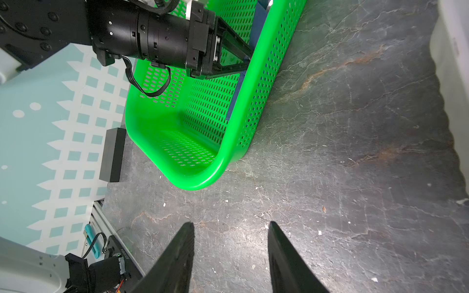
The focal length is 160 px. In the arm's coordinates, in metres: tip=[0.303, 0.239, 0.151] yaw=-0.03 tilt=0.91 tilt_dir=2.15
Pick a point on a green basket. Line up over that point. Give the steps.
Green basket: pixel (179, 129)
Spot straight below the gripper: (294, 206)
Offset right in the image ≈ -0.221 m
Offset up in the image ≈ 0.129 m
Image right, in the arm's axes = (cos(yaw), sin(yaw)) = (cos(-0.03), sin(-0.03)) = (1.000, -0.030)
Image up, in the arm's axes = (-sin(yaw), cos(yaw)) = (0.030, 1.000)
Move = offset right × image right + offset up × image up = -0.221 × (1.000, -0.030) + 0.129 × (0.030, 1.000) = (-0.217, 0.136) m
Target = tip + move = (0.303, 0.239) + (-0.217, 0.136) = (0.086, 0.375) m
Length of the move = √((-0.217)² + 0.136²) = 0.256 m
Lined up already (within 0.02 m)? 0.256 ≥ 0.02, so no
